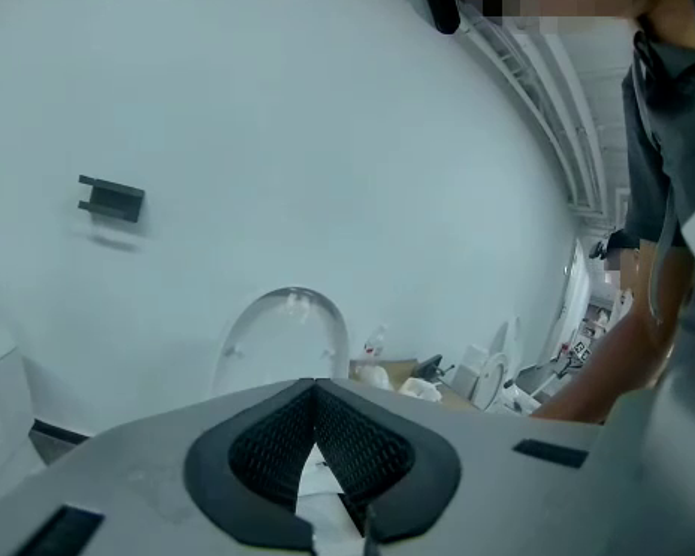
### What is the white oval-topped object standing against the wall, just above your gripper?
A raised toilet lid and seat

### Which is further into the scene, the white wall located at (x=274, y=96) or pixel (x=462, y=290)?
pixel (x=462, y=290)

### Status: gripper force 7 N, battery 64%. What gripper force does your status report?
7 N

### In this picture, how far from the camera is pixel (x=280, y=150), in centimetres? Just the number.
60.0

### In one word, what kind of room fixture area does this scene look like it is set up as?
Bathroom

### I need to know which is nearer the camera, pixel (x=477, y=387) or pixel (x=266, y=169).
pixel (x=266, y=169)

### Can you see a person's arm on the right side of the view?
Yes, a person's bare forearm is visible on the right.

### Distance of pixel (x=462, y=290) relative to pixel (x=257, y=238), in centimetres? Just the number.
105.5

